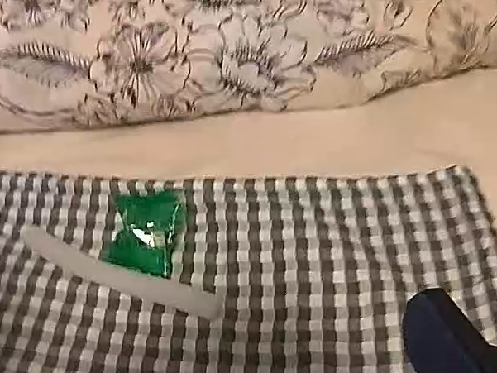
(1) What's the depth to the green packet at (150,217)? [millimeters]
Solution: 413 millimeters
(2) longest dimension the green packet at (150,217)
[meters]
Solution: 0.067 meters
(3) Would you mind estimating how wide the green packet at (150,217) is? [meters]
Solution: 0.046 meters
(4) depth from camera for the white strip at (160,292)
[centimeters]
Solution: 38.5 centimeters
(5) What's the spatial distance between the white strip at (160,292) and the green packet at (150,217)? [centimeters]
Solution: 6.2 centimeters
